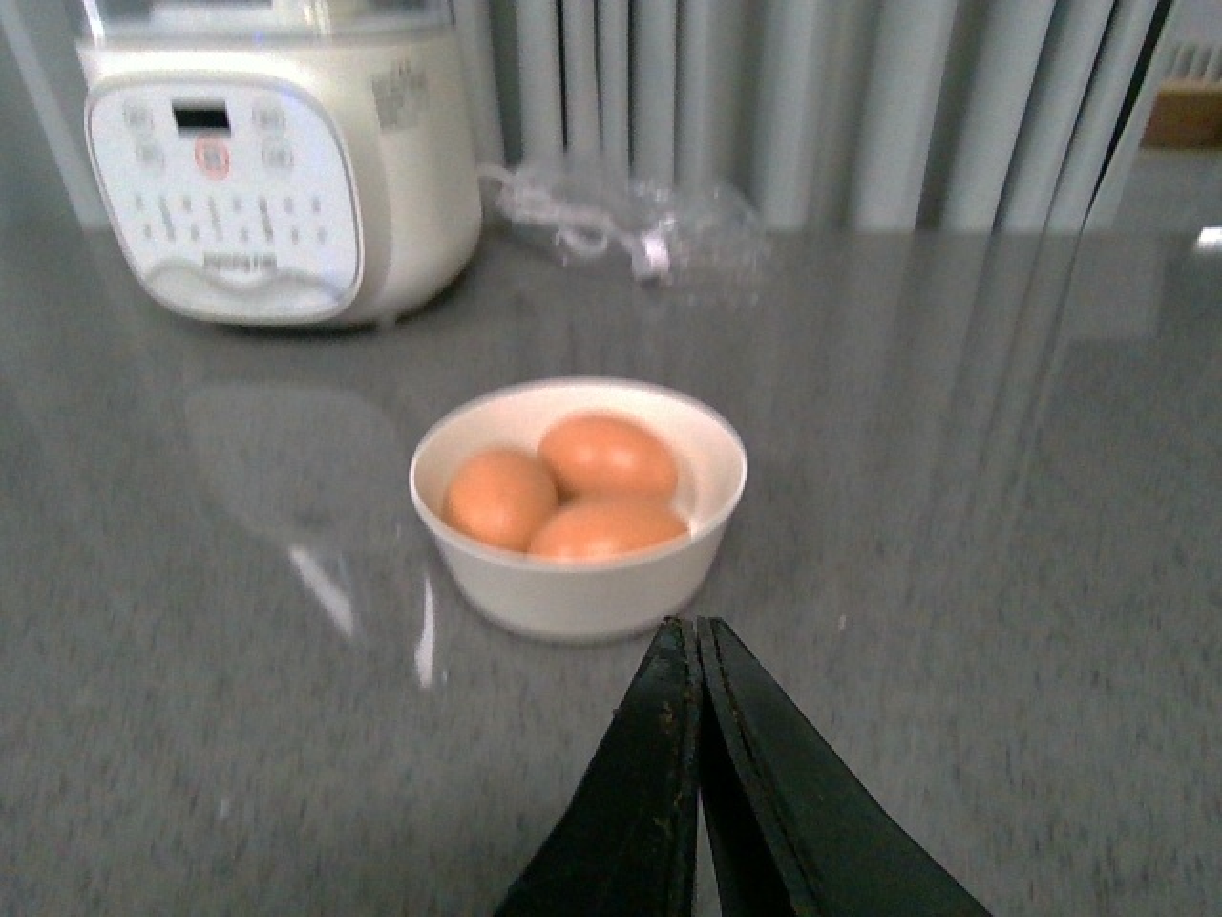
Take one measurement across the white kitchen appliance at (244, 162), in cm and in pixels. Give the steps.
Real span ≈ 21.3 cm
Edges: (92, 162), (472, 162)
Apparent span = 472 − 92 = 380 px
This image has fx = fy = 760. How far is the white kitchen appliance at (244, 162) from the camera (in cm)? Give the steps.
Depth = focal length × real span / apparent span = 760 × 21.3 / 380 = 42.6 cm
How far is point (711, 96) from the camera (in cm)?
62.1
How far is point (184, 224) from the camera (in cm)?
41.6
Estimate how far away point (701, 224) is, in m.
0.548
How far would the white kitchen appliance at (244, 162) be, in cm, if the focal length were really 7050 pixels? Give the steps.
Depth = focal length × real span / apparent span = 7050 × 21.3 / 380 = 395.2 cm
